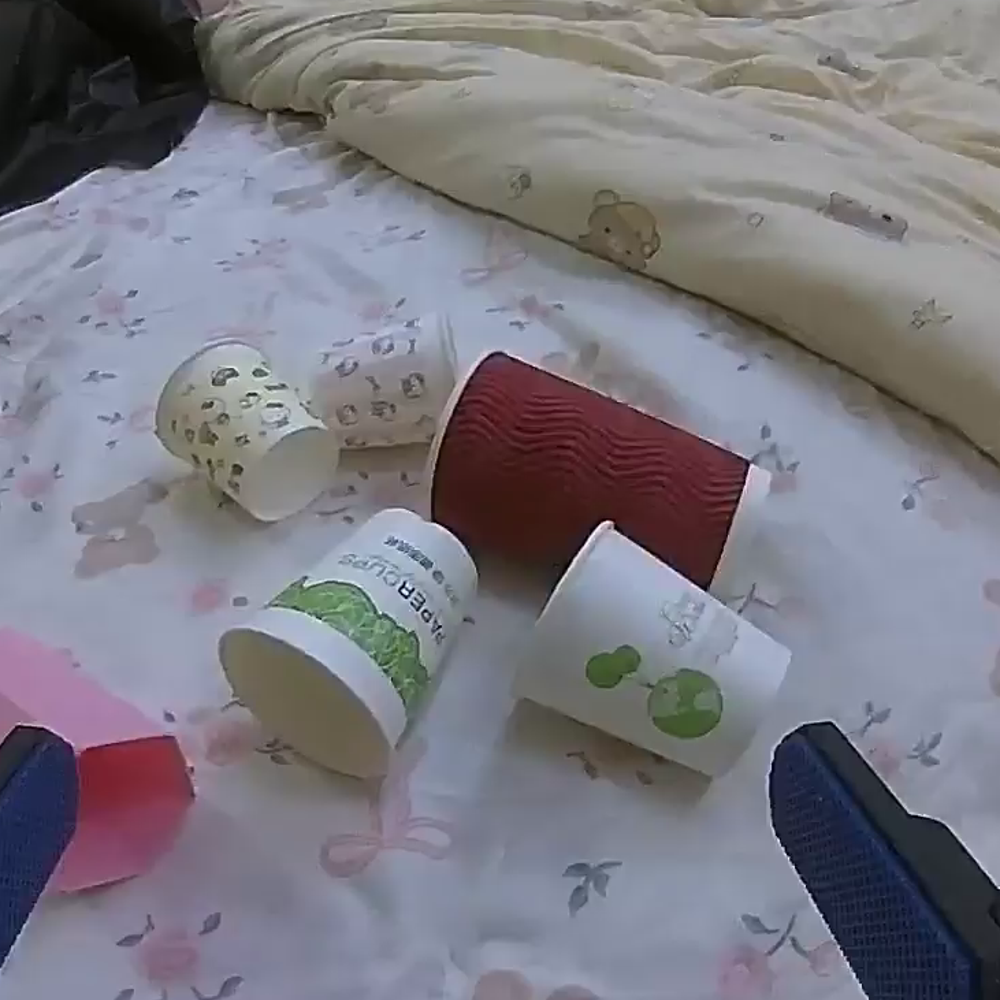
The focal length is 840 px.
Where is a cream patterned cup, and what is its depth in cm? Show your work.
Position in the image: (248, 431)
Edges: (179, 366), (314, 502)
Apparent span = sqrt((314 - 179)^2 + (502 - 366)^2) = 192 px
Real span ≈ 9.2 cm
Distance = focal length * real span / apparent span = 840 * 9.2 / 192 = 40.2 cm
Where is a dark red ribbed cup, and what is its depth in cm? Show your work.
Position in the image: (587, 472)
Edges: (443, 432), (723, 551)
Apparent span = sqrt((723 - 443)^2 + (551 - 432)^2) = 304 px
Real span ≈ 11.8 cm
Distance = focal length * real span / apparent span = 840 * 11.8 / 304 = 32.6 cm
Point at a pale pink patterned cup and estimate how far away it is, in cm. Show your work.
Position in the image: (383, 390)
Edges: (369, 334), (405, 446)
Apparent span = sqrt((405 - 369)^2 + (446 - 334)^2) = 118 px
Real span ≈ 5.7 cm
Distance = focal length * real span / apparent span = 840 * 5.7 / 118 = 40.6 cm
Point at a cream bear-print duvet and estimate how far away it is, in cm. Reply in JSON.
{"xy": [939, 156], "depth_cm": 48.9}
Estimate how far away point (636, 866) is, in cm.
25.7
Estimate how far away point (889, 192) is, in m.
0.450
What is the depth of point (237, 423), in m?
0.373
